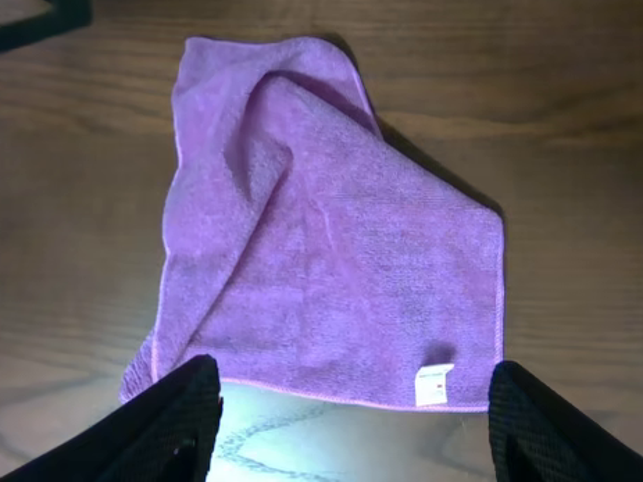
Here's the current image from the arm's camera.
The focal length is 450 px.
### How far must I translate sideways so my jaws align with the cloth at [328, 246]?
1.8 centimetres to the left

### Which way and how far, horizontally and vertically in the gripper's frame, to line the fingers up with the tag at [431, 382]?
5.1 centimetres to the right / 14.4 centimetres down

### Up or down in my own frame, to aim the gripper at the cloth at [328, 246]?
down

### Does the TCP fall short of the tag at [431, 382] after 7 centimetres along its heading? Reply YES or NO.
YES

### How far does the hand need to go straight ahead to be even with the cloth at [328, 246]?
~20.7 centimetres

